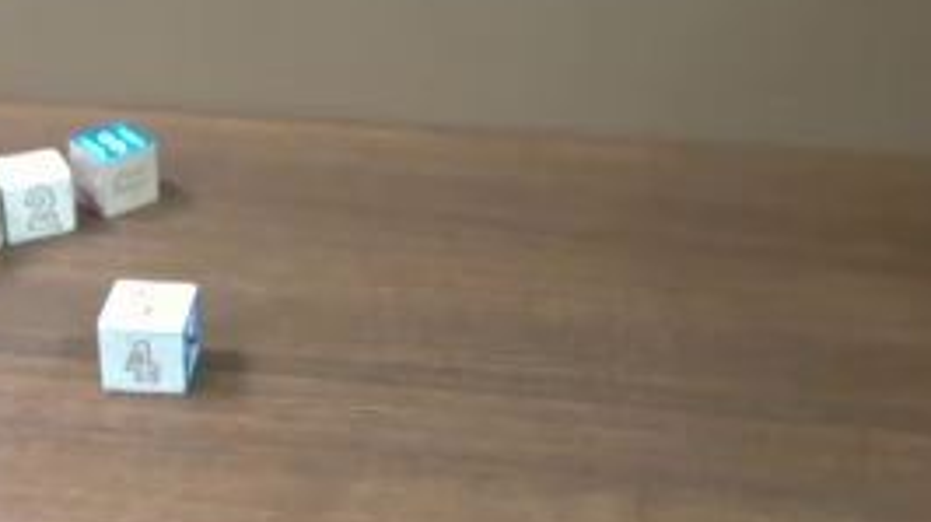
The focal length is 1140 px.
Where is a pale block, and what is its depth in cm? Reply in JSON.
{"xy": [29, 173], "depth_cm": 49.7}
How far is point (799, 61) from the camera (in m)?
0.627
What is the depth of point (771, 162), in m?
0.625
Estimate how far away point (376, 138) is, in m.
0.620
